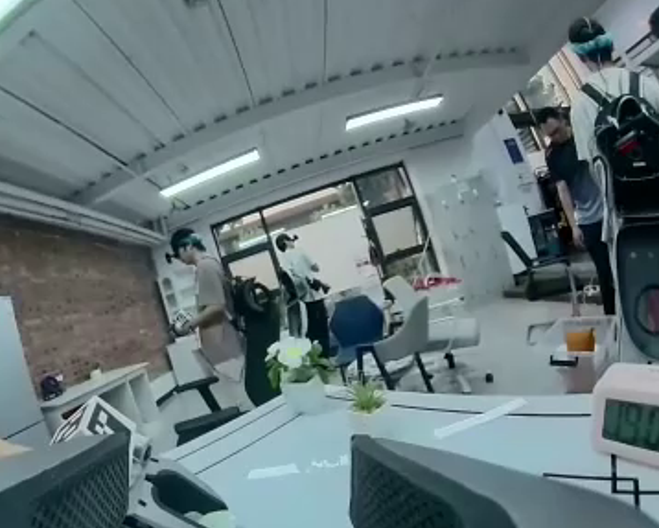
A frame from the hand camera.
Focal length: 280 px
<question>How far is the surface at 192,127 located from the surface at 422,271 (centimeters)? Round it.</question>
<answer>The actual distance between the surface at 192,127 and the surface at 422,271 is close to 373 cm.</answer>
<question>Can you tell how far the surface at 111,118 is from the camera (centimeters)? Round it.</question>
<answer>The surface at 111,118 has a depth from the camera of 180 cm.</answer>
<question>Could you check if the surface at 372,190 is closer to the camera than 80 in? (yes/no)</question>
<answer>no</answer>
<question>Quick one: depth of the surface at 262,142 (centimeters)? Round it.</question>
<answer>The range from the camera to the surface at 262,142 is 336 cm.</answer>
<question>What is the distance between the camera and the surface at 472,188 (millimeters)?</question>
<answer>The estimated depth of the surface at 472,188 from the camera is 4400 mm.</answer>
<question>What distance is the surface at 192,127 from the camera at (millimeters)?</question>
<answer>The surface at 192,127 is at a depth of 2489 mm.</answer>
